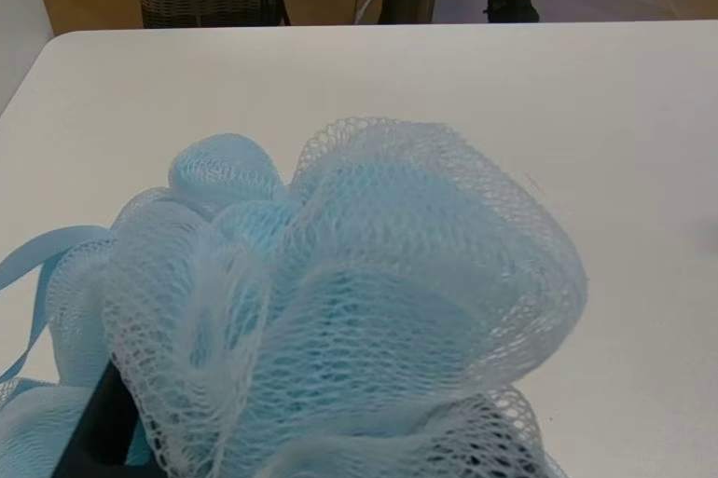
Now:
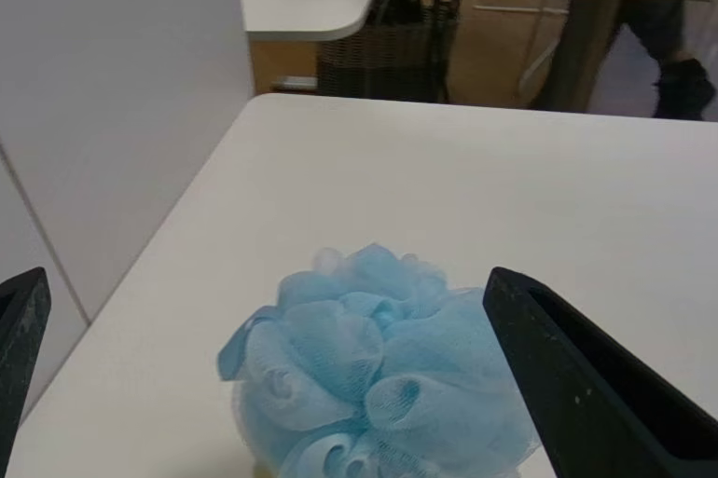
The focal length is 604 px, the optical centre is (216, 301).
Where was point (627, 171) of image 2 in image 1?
[507, 87]
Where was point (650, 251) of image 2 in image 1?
[558, 180]
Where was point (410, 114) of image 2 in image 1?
[244, 42]
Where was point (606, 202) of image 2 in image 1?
[494, 126]
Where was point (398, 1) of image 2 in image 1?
out of view
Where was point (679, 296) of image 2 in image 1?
[605, 233]
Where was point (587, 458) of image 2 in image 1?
on the gripper
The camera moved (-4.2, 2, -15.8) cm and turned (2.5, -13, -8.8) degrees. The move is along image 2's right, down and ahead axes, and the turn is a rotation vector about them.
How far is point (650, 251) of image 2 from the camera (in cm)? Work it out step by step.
Same point in image 1: (558, 180)
Lens distortion: small
Corrected for the turn = (558, 180) rotated by (-2.5, 13, 8.8) degrees = (782, 262)
Shift in x = 782 - 650 = 132 px
Pixels from centre = 782 - 216 = 566 px
Depth = (focal length * move right - pixels from centre * move ahead) / shift = (604 * (-4.2) - 566 * (-15.8)) / 132 = (-2536.8 - (-8942.8)) / 132 = 6406 / 132 = 48.5 cm
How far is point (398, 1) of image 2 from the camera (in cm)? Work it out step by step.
Same point in image 1: out of view, so can't triangulate
Depth ~ 109.2 cm
